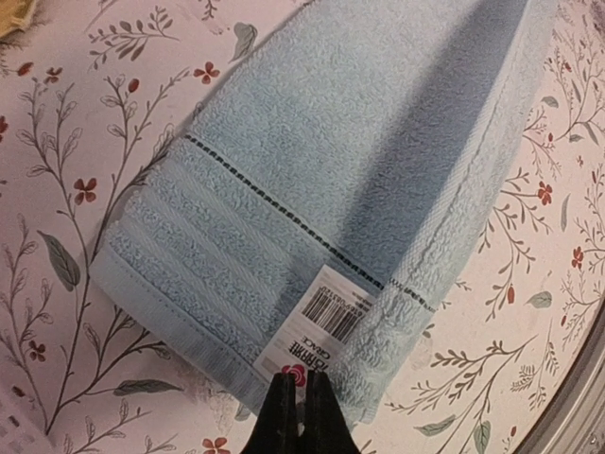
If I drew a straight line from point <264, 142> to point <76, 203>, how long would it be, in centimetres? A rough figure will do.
10 centimetres

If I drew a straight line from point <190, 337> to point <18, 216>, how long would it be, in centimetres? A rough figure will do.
11 centimetres

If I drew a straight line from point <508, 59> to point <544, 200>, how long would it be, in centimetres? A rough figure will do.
10 centimetres

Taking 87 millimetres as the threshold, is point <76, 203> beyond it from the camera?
Yes

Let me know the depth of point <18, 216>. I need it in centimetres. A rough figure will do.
12 centimetres

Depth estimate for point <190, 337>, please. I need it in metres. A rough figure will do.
0.13 metres

